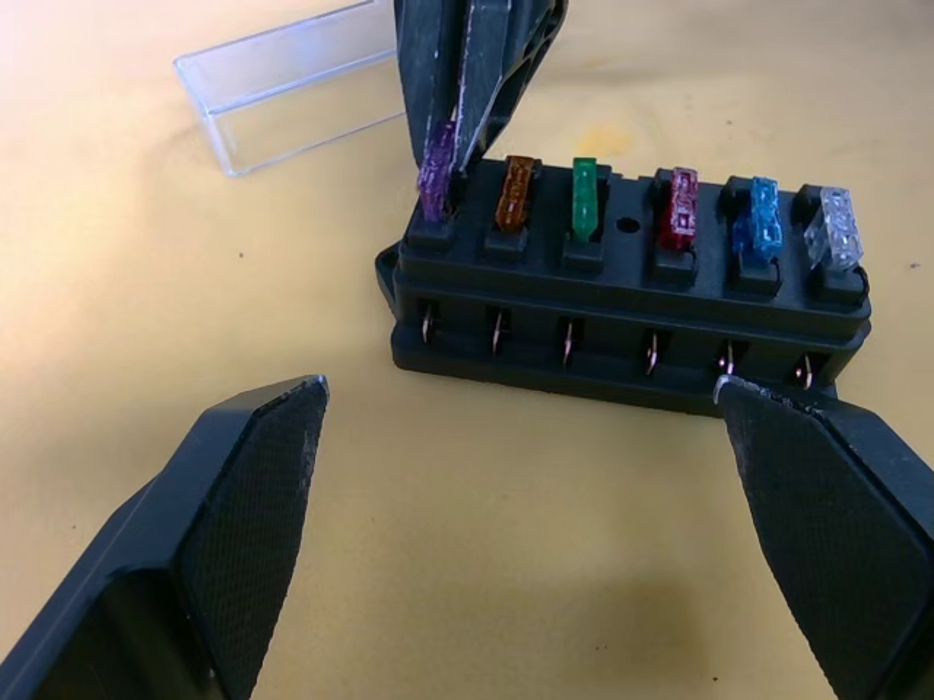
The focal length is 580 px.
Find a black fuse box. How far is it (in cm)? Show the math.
Pixel: (623, 320)
Endpoints: (377, 261), (870, 311)
Size in pixels = √((870 − 377)² + (311 − 261)²) = 496 px
Physical size ≈ 10.5 cm
Depth = focal length × physical size / size in pixels = 580 × 10.5 / 496 = 12.3 cm
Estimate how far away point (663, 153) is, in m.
0.18
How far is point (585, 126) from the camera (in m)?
0.19
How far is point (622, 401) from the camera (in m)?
0.13
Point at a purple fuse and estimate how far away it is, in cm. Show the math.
Pixel: (440, 153)
Endpoints: (427, 222), (444, 123)
Size in pixels = √((444 − 427)² + (222 − 123)²) = 100 px
Physical size ≈ 1.9 cm
Depth = focal length × physical size / size in pixels = 580 × 1.9 / 100 = 11.0 cm
